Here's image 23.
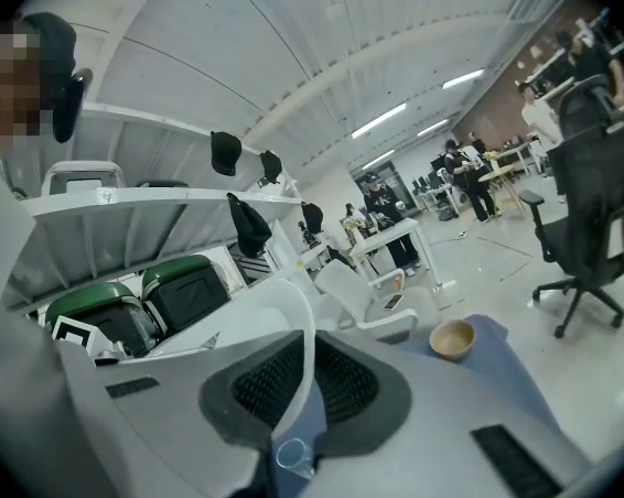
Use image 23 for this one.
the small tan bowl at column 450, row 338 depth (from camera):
0.324m
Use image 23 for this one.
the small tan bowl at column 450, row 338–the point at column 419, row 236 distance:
1.474m
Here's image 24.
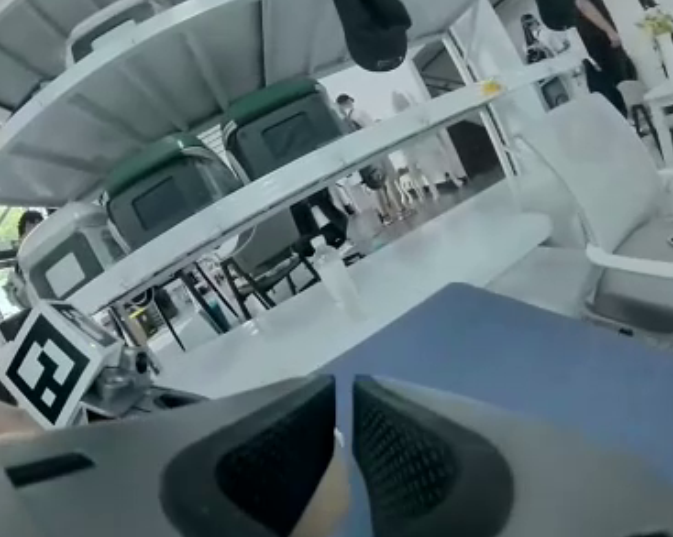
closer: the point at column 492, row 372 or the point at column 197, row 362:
the point at column 492, row 372
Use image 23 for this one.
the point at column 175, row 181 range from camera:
0.640m
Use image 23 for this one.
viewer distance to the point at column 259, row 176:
1.449m
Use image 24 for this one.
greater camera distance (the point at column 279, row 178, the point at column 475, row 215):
the point at column 475, row 215
